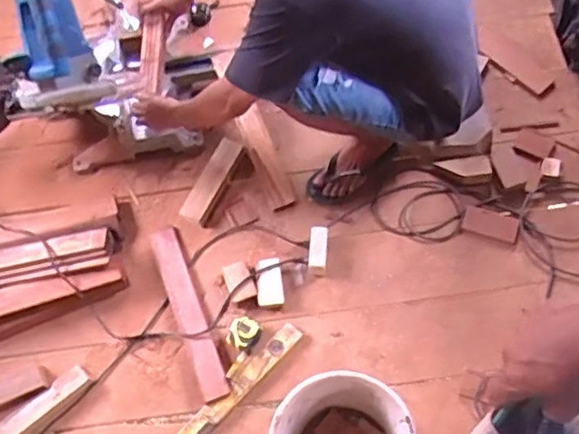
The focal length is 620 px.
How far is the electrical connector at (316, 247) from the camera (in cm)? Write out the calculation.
Edges: (320, 226), (316, 269)
Real size ~ 10.6 cm
Size in pixels = sqrt((320 - 316)**2 + (269 - 226)**2) = 43 px
Distance from the camera = focal length * real size / size in pixels = 620 * 10.6 / 43 = 152.8 cm
